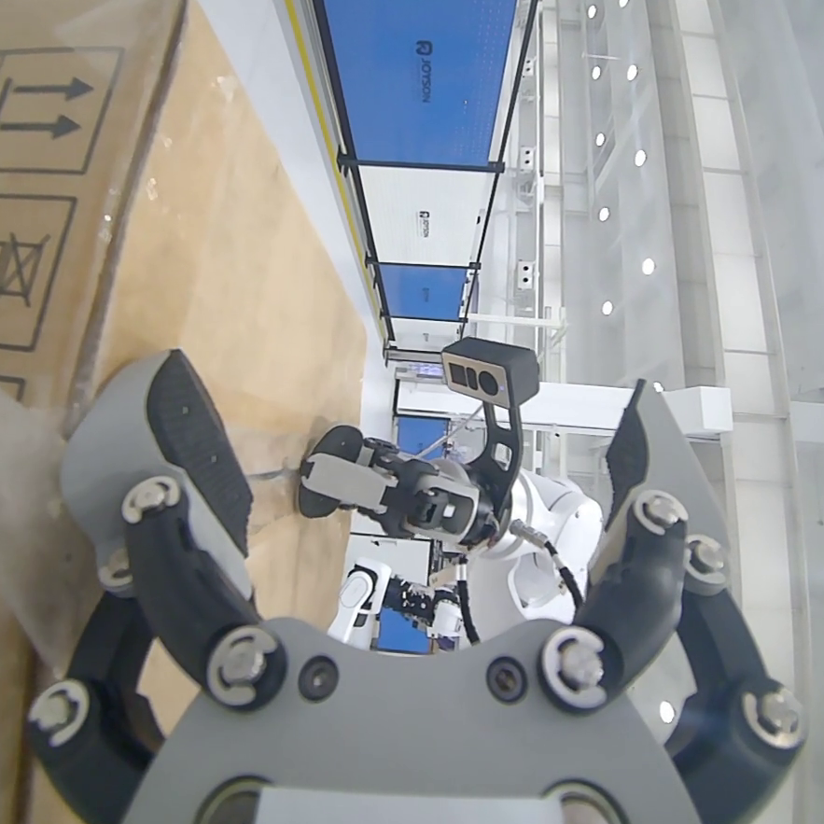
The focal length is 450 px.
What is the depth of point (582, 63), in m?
6.71
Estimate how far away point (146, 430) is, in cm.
8.3
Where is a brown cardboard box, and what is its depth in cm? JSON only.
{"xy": [207, 267], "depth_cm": 12.5}
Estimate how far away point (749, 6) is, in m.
4.54
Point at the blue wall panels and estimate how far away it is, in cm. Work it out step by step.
Position in the image: (424, 61)
Opposite edges: (332, 41), (506, 50)
Size in pixels = sqrt((506 - 332)**2 + (50 - 41)**2) = 174 px
Actual size ~ 89.3 cm
Distance from the camera = focal length * actual size / size in pixels = 450 * 89.3 / 174 = 230.9 cm
